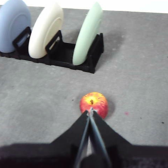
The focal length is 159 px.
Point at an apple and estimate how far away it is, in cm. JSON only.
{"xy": [94, 103], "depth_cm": 38.2}
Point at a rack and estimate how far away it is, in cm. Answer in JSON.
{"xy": [52, 55], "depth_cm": 57.1}
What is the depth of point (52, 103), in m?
0.469
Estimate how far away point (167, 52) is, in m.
0.546
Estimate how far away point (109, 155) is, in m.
0.070
